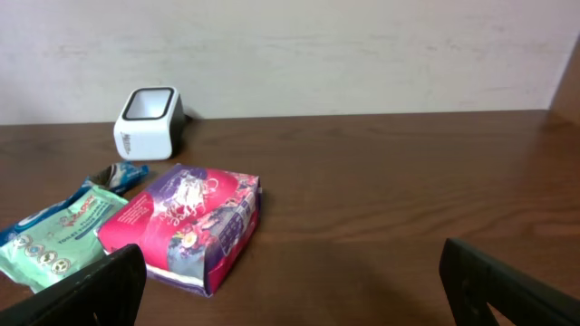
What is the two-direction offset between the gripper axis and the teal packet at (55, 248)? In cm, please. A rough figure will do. It's 22 cm to the left and 12 cm down.
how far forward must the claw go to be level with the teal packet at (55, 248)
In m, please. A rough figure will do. Approximately 0.14 m.
